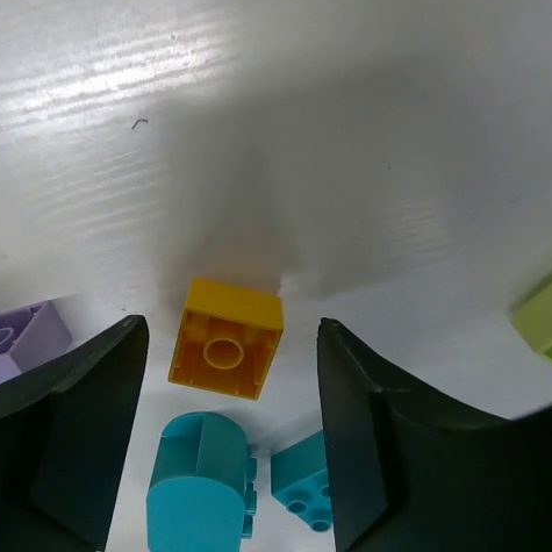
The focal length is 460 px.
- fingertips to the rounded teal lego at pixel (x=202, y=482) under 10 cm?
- yes
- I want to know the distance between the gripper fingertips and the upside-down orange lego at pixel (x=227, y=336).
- I estimate 5 mm.
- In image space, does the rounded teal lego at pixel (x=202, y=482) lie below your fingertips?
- Yes.
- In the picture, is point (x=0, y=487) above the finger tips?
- No.
